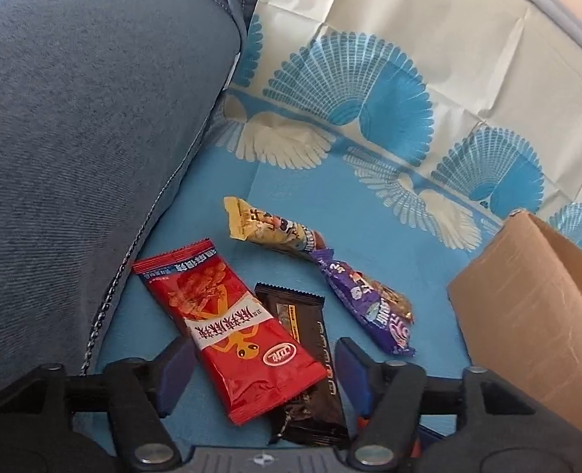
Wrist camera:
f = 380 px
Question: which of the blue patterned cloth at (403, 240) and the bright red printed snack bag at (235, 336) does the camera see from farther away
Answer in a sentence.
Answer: In terms of distance to the camera, between the blue patterned cloth at (403, 240) and the bright red printed snack bag at (235, 336) the larger belongs to the blue patterned cloth.

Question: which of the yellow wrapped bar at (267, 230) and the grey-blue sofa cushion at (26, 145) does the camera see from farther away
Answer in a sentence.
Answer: In terms of distance to the camera, between the yellow wrapped bar at (267, 230) and the grey-blue sofa cushion at (26, 145) the larger belongs to the yellow wrapped bar.

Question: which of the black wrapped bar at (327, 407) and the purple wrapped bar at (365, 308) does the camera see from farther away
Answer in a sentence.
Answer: In terms of distance to the camera, between the black wrapped bar at (327, 407) and the purple wrapped bar at (365, 308) the larger belongs to the purple wrapped bar.

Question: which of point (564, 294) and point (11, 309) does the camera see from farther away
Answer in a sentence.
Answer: In terms of distance to the camera, between point (564, 294) and point (11, 309) the larger belongs to point (564, 294).

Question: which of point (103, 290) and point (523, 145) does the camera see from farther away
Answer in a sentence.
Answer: In terms of distance to the camera, between point (103, 290) and point (523, 145) the larger belongs to point (523, 145).

